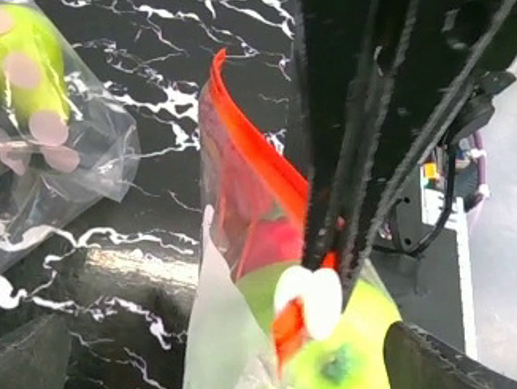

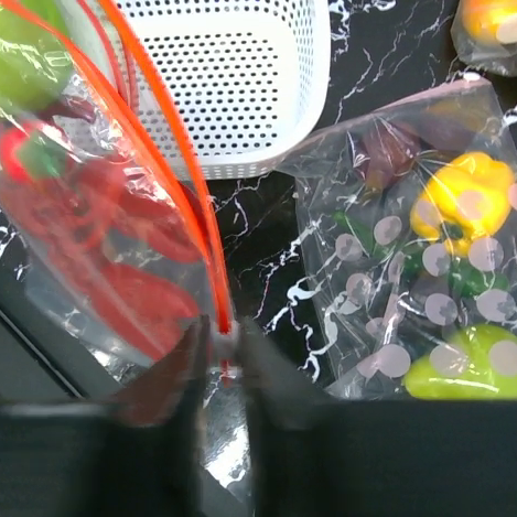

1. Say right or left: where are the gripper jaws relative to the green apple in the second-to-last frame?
right
